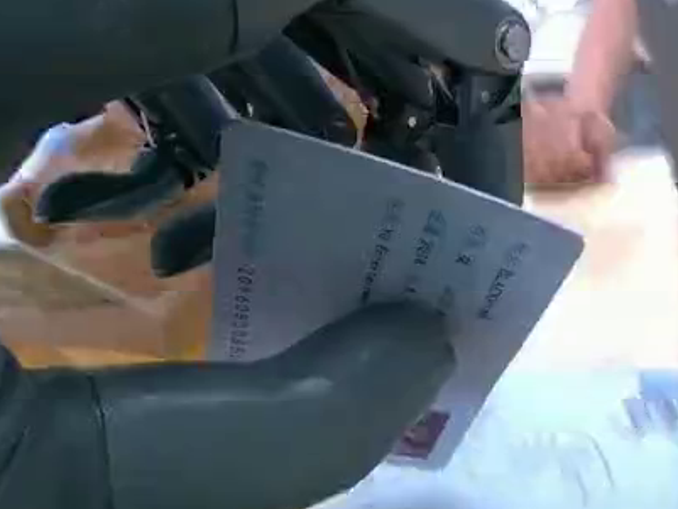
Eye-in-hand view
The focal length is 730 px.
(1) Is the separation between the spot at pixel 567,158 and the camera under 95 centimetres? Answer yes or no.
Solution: yes
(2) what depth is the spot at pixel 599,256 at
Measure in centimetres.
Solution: about 38.1 centimetres
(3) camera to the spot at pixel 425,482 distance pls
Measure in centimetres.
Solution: about 17.4 centimetres
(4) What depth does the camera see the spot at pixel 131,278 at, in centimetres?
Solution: about 29.7 centimetres
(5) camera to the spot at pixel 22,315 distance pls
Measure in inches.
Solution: about 11.4 inches
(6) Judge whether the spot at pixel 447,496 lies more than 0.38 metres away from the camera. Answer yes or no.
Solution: no
